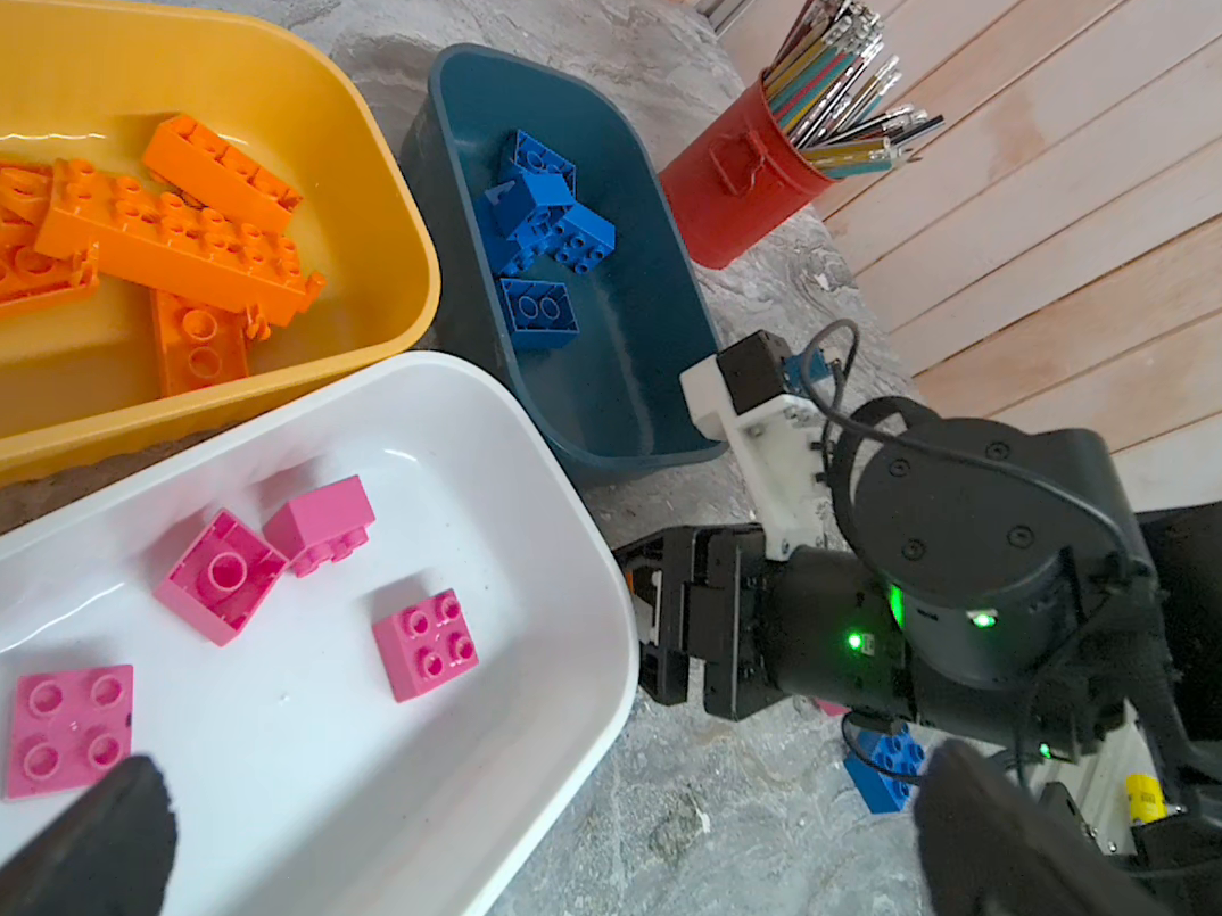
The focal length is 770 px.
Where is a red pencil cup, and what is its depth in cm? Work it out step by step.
Location: (742, 181)
Endpoints: (700, 136), (772, 230)
Span in pixels = sqrt((772 - 700)**2 + (230 - 136)**2) = 118 px
Physical span ~ 8.5 cm
Distance = focal length * physical span / span in pixels = 770 * 8.5 / 118 = 55.5 cm
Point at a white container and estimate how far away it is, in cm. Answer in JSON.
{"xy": [363, 811], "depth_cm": 28.7}
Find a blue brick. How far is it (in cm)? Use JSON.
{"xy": [537, 310], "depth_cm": 43.5}
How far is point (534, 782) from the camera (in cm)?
28.3
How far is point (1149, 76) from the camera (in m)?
0.65
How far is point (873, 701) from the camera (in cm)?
28.6
